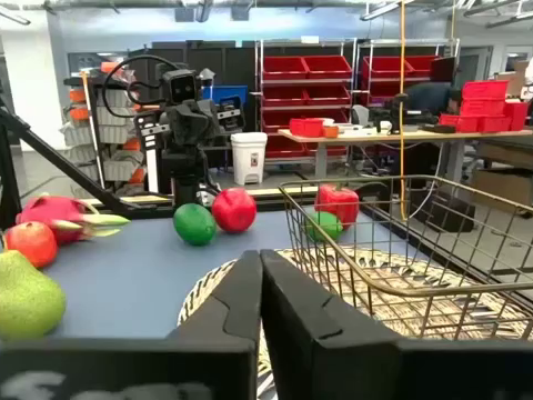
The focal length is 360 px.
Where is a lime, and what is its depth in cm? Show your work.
Position in the image: (194, 223)
Opposite edges: (179, 208), (210, 239)
Size in the image = √((210 - 179)² + (239 - 208)²) = 44 px
Actual size ≈ 7.4 cm
Depth = focal length · actual size / size in the image = 360 · 7.4 / 44 = 60.5 cm
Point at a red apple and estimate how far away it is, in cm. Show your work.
Position in the image: (29, 238)
Opposite edges: (12, 227), (55, 255)
Size in the image = √((55 - 12)² + (255 - 227)²) = 51 px
Actual size ≈ 7.2 cm
Depth = focal length · actual size / size in the image = 360 · 7.2 / 51 = 50.8 cm
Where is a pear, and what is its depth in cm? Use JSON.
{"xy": [24, 307], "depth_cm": 35.5}
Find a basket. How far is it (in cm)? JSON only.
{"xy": [449, 271], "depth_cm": 47.3}
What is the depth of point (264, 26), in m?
4.65
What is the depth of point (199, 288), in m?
0.45
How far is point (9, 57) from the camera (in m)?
4.55
